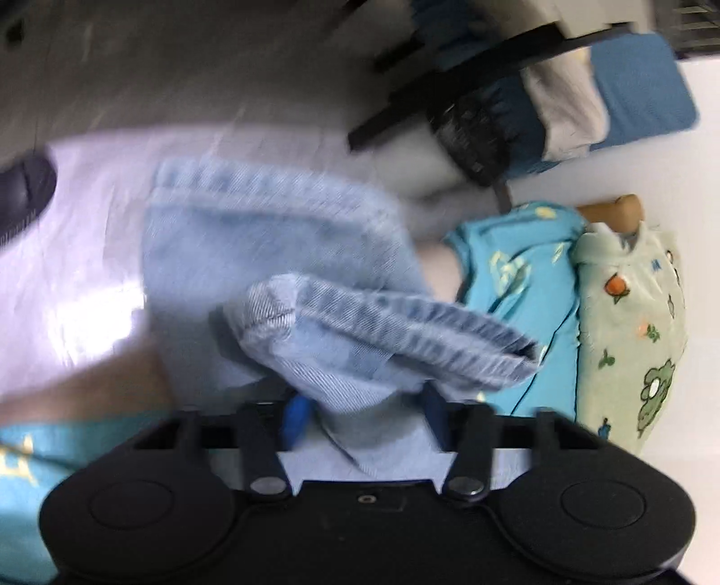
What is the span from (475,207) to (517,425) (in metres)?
1.11

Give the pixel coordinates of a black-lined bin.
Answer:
(473, 131)

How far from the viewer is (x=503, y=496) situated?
0.06m

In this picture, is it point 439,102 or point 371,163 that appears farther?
point 371,163

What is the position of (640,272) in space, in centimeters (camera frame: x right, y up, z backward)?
(57.7, 7.5, -53.2)

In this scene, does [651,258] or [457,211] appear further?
[457,211]

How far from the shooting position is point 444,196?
962mm

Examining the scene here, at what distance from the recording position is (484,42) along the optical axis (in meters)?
0.58

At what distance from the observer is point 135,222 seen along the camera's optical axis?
1.433ft

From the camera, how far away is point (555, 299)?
48.3 centimetres

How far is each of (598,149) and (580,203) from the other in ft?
0.68

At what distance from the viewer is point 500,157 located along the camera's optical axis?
0.70 meters

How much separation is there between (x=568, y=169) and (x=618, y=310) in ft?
2.24

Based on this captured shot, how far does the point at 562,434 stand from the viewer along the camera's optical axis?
0.264ft

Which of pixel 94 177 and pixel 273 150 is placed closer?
pixel 94 177

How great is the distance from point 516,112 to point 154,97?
78.4cm

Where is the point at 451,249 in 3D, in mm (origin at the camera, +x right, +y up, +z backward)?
(94, 67, -366)

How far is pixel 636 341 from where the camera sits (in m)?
0.51
